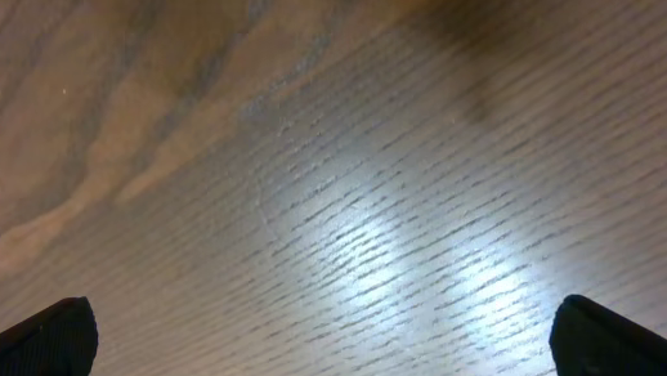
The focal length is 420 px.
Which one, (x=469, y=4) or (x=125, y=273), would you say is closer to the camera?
(x=469, y=4)

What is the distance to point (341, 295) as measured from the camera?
164mm

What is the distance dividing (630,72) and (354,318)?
124 millimetres

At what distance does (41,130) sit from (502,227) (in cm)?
17.1

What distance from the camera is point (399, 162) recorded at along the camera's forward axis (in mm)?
138

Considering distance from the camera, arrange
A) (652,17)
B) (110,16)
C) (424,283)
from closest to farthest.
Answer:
1. (652,17)
2. (110,16)
3. (424,283)

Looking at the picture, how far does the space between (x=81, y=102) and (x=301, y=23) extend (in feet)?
0.279

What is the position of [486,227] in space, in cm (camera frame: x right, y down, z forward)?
(5.2, 1.3, 14.3)

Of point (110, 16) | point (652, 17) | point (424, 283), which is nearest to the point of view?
point (652, 17)

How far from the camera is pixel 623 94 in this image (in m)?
0.120

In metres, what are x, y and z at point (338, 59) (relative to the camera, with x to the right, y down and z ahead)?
(0.001, -0.039, 0.128)

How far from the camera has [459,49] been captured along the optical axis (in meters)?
0.121

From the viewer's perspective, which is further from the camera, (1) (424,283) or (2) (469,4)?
(1) (424,283)

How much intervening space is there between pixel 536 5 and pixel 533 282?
0.092 meters

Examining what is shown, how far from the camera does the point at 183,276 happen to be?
0.564ft

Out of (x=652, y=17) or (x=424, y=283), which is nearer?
(x=652, y=17)

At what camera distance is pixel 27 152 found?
6.22 inches

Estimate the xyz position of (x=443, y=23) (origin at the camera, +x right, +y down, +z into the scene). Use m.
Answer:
(0.032, -0.047, 0.119)

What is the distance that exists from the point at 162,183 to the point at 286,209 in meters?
0.048

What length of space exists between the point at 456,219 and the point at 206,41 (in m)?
0.101

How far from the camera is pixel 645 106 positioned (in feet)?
0.395

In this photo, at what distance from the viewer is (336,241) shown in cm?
15.4

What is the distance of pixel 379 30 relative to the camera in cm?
12.2
